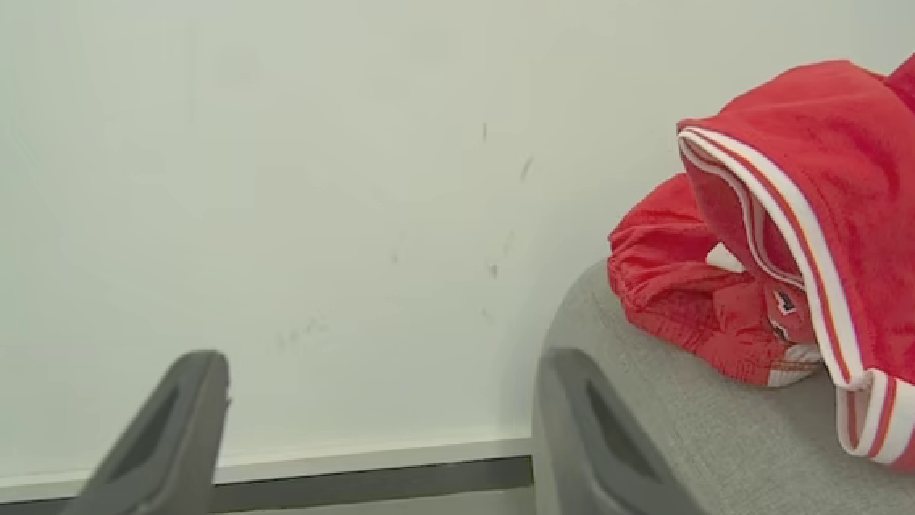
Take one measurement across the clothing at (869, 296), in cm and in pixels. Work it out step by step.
Actual span ~ 16.6 cm
Edges: (853, 66), (882, 462)
Span in the image = sqrt((882 - 853)**2 + (462 - 66)**2) = 397 px
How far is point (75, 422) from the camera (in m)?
0.784
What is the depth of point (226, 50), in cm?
62.6
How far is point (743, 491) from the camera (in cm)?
34.2
